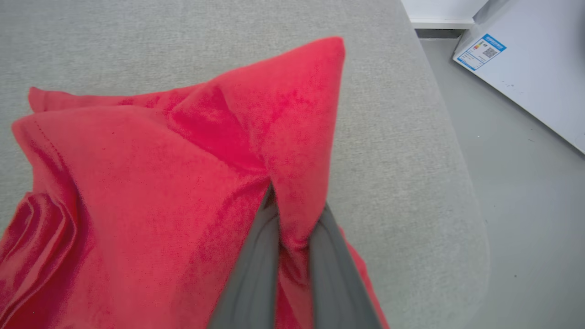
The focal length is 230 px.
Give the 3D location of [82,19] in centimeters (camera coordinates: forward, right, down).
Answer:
(19.3, -19.2, -13.1)

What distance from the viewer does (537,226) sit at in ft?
1.886

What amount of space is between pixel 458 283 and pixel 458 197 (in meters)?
0.071

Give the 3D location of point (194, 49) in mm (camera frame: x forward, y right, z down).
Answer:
(197, -87, -100)

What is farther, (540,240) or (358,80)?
(540,240)

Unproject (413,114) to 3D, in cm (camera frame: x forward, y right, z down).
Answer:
(21.7, 11.9, -4.7)

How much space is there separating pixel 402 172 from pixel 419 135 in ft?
0.142

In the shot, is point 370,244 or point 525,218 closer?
point 370,244

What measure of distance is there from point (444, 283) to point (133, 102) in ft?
0.904

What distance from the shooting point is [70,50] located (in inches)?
7.12

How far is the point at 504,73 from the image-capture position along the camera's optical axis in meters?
0.626

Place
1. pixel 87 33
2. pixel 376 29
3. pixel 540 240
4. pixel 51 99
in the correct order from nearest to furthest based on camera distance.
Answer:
1. pixel 51 99
2. pixel 87 33
3. pixel 376 29
4. pixel 540 240

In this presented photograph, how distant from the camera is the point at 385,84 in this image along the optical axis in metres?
0.221

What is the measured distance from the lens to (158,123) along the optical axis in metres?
0.139

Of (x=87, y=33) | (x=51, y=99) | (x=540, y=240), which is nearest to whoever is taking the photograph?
(x=51, y=99)

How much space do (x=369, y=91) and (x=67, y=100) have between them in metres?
0.245

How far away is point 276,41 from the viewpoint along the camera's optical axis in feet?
0.700

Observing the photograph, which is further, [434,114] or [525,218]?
[525,218]

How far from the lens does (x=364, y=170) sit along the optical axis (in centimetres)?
19.1

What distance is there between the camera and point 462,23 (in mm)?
671

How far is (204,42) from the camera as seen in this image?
20.1 centimetres

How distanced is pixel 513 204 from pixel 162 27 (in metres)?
0.858

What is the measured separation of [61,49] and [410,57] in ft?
1.087
